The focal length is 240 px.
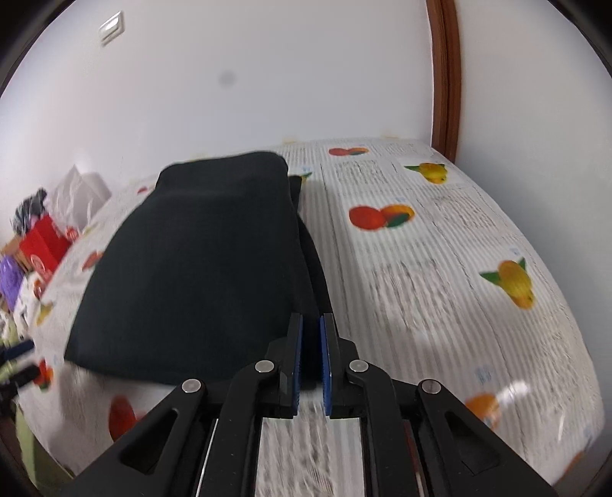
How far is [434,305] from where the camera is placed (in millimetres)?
176

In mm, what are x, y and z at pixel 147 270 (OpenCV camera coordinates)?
(-135, 11, 160)

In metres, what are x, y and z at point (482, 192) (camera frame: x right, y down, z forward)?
(0.280, -0.105, 0.300)

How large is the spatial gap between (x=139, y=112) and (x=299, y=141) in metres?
0.44

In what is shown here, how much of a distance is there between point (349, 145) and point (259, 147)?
21.7cm

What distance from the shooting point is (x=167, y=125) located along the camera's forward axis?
0.45 m

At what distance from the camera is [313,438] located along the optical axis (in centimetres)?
11.5

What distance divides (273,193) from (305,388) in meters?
0.18

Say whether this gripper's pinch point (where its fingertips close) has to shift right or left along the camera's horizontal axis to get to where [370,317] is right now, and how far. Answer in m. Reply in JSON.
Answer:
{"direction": "right", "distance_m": 0.045}

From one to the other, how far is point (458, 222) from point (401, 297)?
146 mm

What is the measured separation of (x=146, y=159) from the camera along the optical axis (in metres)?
0.49

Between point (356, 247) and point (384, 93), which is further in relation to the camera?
point (384, 93)

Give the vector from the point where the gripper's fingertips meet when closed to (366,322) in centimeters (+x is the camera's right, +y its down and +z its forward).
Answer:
(4.2, 1.4, 4.5)

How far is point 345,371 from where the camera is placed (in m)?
0.07

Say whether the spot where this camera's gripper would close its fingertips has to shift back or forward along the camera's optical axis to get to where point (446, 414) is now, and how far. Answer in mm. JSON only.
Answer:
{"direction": "back", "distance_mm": 79}

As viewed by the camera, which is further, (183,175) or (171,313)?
(183,175)

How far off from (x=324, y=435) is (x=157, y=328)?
0.426 feet

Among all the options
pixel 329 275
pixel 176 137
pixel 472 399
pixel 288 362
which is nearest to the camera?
pixel 288 362

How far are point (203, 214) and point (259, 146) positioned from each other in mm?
411

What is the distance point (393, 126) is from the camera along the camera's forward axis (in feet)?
1.63

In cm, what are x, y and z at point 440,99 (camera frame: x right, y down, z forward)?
(30.5, -37.0, 40.1)

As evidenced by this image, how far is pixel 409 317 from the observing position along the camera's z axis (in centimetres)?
17.2

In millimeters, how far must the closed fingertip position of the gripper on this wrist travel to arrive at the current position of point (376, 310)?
73

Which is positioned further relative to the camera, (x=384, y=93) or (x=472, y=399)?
(x=384, y=93)

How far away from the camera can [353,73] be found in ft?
1.35

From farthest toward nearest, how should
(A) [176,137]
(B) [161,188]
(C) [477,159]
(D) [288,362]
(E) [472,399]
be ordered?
1. (A) [176,137]
2. (C) [477,159]
3. (B) [161,188]
4. (E) [472,399]
5. (D) [288,362]

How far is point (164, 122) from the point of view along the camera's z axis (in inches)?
17.42
